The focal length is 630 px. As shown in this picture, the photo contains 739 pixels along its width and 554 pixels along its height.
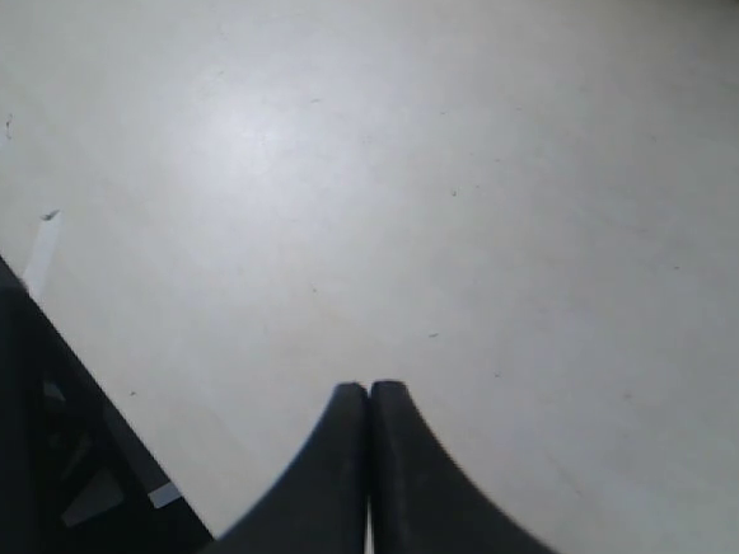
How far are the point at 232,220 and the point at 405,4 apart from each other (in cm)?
18.3

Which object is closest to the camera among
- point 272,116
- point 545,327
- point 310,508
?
point 310,508

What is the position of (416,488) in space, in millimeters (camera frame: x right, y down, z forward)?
(6, 27, 80)

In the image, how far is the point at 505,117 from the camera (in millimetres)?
365

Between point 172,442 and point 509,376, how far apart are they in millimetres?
204

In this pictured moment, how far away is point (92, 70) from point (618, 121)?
1.297 ft

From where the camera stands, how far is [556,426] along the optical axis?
31.0 cm

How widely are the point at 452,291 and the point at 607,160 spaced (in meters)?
0.11

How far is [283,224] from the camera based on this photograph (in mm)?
396

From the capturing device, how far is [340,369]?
356mm

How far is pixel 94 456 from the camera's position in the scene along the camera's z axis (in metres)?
0.55

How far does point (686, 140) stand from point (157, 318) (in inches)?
12.92

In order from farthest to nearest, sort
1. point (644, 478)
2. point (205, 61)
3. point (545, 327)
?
point (205, 61) > point (545, 327) > point (644, 478)

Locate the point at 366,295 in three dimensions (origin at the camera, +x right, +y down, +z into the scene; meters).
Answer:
(-0.001, 0.011, 0.363)

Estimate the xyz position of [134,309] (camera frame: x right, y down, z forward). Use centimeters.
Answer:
(-15.6, 2.1, 41.7)

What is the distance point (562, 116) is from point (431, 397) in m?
0.17

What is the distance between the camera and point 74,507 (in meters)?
0.56

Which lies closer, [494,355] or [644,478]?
[644,478]

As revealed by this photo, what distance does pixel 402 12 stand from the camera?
410mm

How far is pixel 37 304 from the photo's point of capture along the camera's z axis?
447 mm

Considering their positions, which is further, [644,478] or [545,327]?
[545,327]

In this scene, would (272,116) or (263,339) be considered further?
(272,116)

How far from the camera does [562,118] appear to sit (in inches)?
13.89
